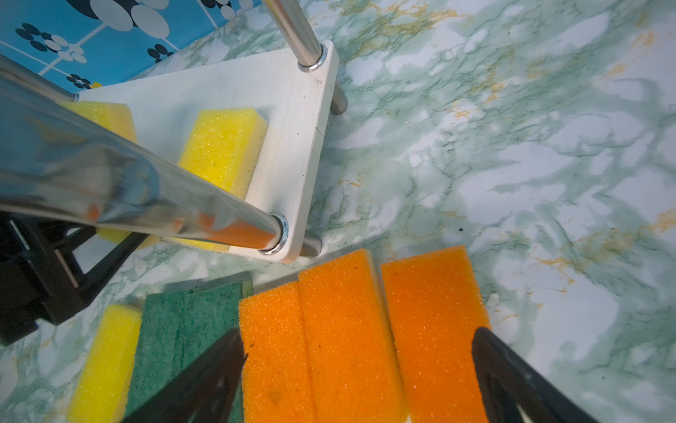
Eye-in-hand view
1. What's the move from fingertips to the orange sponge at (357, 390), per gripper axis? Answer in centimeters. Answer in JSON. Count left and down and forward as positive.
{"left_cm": -0.2, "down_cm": 10.3, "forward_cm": 3.6}
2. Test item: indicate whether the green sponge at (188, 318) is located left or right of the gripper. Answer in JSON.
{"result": "left"}
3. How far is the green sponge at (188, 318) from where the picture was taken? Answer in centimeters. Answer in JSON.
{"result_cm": 24.5}
